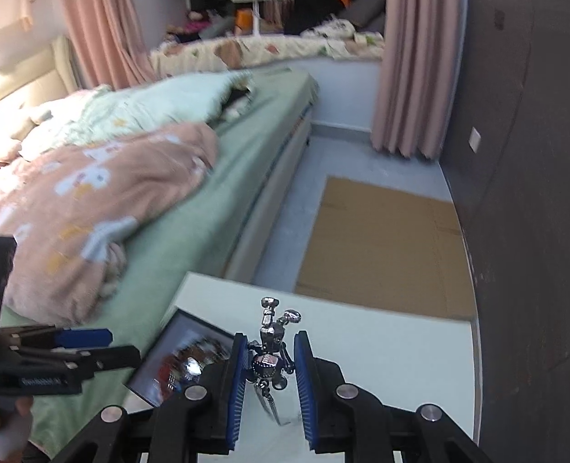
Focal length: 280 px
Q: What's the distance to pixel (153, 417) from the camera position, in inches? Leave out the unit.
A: 2.4
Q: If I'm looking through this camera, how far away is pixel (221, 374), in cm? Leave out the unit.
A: 9.1
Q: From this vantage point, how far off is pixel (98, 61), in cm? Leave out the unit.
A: 150.5
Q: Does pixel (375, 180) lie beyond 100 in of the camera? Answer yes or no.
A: no
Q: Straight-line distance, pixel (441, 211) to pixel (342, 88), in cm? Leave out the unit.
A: 90.2
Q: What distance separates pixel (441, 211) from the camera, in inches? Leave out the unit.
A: 48.5
